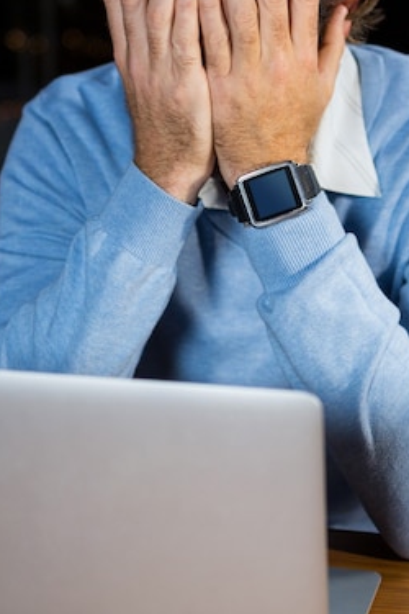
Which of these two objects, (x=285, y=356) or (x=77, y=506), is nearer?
(x=77, y=506)

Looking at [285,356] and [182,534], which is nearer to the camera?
[182,534]

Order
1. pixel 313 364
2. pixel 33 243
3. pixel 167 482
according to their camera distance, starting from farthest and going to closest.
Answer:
pixel 33 243
pixel 313 364
pixel 167 482

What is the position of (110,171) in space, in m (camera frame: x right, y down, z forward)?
(-0.12, -0.17, 1.45)

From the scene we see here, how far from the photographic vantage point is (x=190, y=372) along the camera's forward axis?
1.42 m

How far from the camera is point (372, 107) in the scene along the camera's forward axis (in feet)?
4.60

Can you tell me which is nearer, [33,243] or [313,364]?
[313,364]

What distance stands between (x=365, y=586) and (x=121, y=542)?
0.34m

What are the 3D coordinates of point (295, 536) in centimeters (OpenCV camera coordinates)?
(6, 15, 74)

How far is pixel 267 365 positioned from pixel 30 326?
0.97 feet

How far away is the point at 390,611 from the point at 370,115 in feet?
2.12

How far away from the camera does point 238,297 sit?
1.39 metres

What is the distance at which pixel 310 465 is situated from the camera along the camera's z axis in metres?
0.72

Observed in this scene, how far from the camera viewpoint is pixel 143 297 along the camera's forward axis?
3.97ft

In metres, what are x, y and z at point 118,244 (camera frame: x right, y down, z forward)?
(-0.09, -0.07, 1.20)

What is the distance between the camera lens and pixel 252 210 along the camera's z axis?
1154 mm

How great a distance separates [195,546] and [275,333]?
401 millimetres

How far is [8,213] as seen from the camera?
148 cm

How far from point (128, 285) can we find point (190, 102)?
0.21m

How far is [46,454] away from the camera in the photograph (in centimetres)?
76

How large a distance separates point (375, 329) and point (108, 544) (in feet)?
1.37

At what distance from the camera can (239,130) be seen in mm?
1210

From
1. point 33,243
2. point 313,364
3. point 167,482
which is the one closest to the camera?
point 167,482
